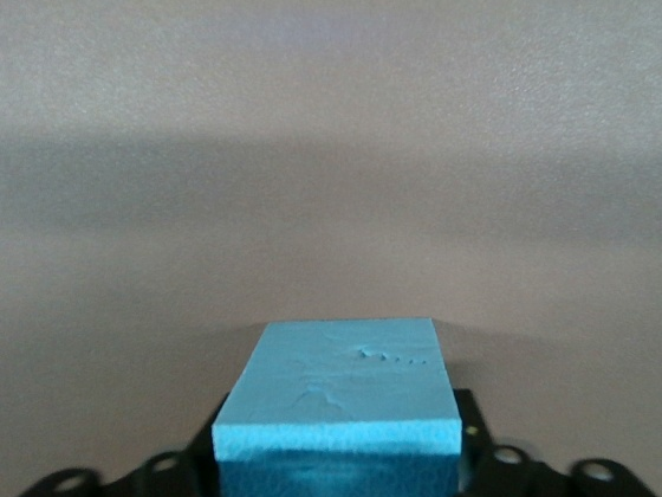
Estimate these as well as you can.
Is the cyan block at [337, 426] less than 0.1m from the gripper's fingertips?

yep

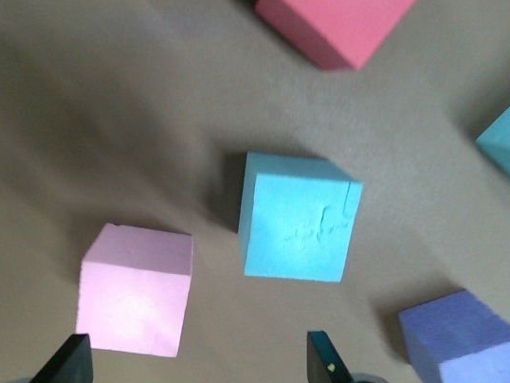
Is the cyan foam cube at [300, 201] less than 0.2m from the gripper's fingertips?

yep

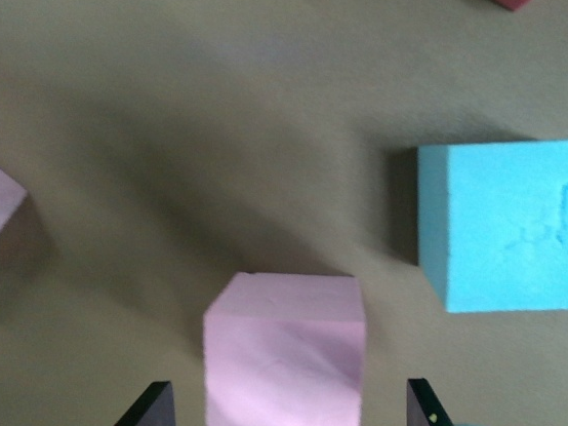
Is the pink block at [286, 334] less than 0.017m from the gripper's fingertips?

nope

